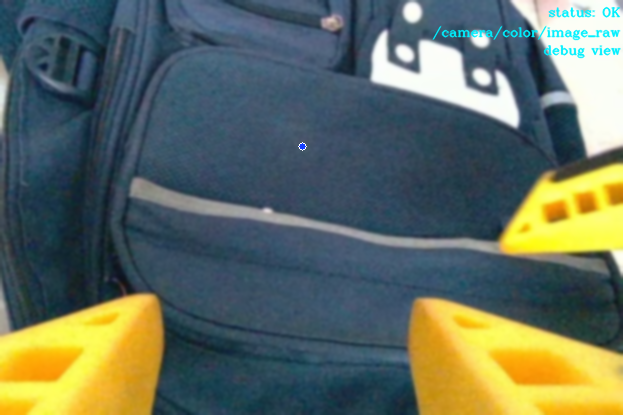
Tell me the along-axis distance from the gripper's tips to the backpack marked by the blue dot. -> about 15.0 cm
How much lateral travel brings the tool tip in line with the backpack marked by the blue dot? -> 0.9 cm right
